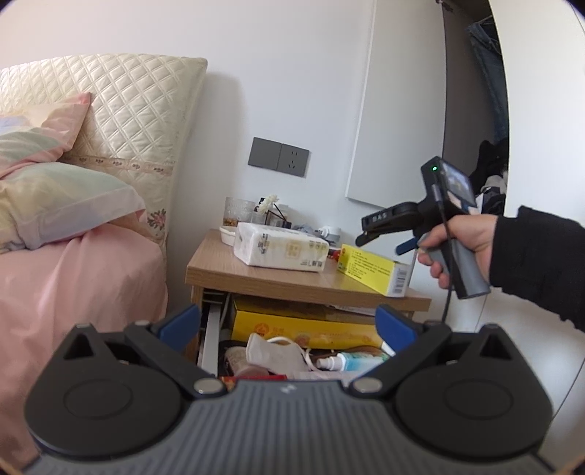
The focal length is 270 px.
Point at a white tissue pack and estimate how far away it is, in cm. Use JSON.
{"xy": [263, 246], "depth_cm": 39.5}
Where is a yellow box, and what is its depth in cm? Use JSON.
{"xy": [387, 276], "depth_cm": 38.6}
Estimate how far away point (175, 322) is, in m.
0.106
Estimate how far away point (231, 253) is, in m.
0.461
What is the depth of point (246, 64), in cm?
69.4
